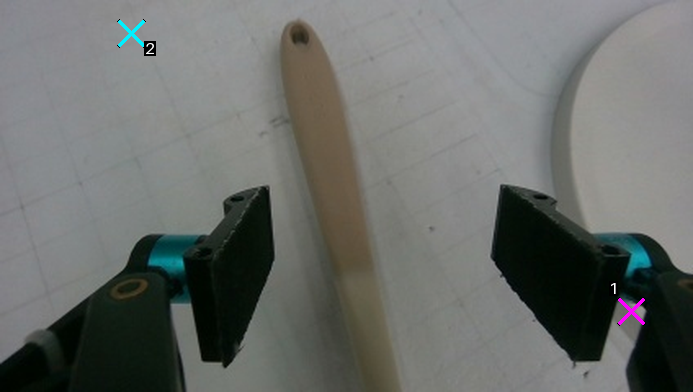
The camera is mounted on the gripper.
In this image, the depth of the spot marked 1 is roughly 131 mm.
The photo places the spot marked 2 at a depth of 167 mm.
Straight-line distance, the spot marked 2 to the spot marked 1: 243 mm.
